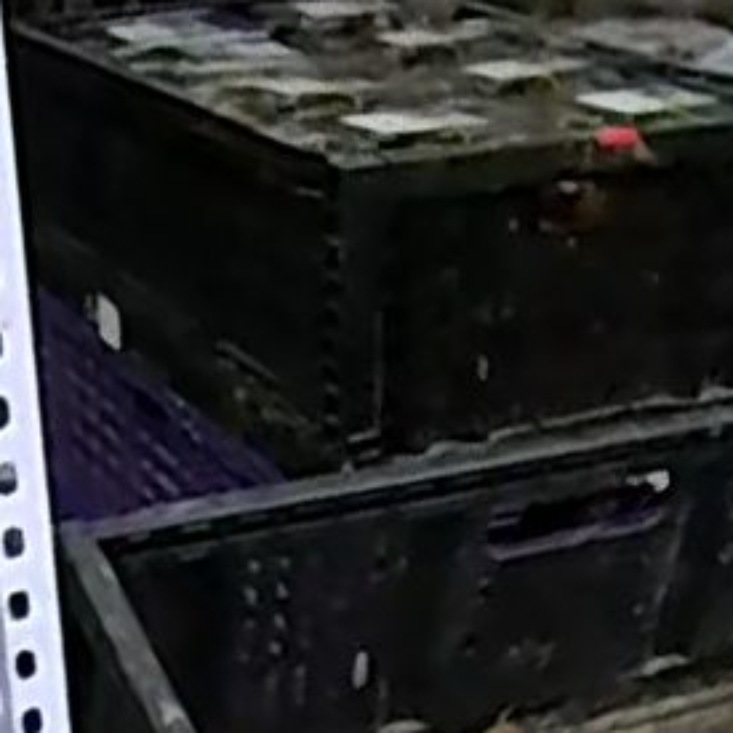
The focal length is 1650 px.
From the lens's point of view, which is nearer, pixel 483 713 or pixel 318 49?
pixel 483 713

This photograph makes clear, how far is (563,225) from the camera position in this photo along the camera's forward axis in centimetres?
103.3

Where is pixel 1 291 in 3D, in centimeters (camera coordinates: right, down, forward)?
(-12.3, -2.5, 56.2)

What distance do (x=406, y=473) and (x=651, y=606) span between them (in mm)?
230

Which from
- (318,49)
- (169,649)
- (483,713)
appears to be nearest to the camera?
(169,649)

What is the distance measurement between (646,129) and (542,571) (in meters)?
0.300

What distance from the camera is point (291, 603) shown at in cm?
83.8

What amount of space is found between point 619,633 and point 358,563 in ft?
0.712

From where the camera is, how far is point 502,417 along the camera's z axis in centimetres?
109.8

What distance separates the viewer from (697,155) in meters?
1.053

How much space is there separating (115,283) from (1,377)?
2.496 feet

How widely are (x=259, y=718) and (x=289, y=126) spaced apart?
1.267 ft

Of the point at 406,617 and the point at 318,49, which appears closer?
the point at 406,617

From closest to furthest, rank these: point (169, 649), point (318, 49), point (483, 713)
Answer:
1. point (169, 649)
2. point (483, 713)
3. point (318, 49)

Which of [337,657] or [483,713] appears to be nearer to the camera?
[337,657]

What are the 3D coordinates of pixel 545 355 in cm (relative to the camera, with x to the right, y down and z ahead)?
(11.7, -0.6, 108.8)

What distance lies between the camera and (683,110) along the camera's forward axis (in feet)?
3.547

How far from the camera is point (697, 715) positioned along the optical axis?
1029mm

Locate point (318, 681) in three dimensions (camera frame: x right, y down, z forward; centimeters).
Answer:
(-2.6, 16.8, 86.9)

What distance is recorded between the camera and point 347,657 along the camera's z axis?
34.17 inches

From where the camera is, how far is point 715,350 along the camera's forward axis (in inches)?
45.11

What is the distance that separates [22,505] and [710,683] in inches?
22.78

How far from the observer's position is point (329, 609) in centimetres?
84.8
